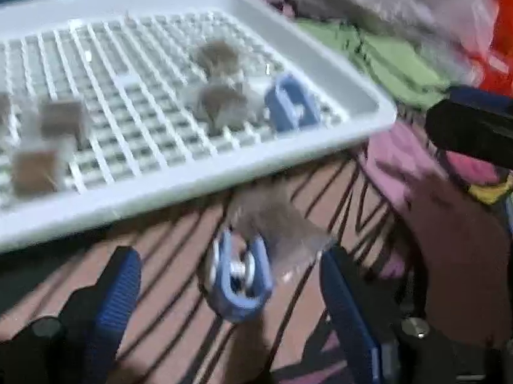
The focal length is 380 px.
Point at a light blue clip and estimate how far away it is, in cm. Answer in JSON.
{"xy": [294, 110], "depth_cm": 23.9}
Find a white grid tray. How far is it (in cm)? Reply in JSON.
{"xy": [117, 49], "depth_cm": 29.5}
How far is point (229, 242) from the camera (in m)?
0.167
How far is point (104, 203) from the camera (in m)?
0.150
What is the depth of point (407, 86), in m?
0.351
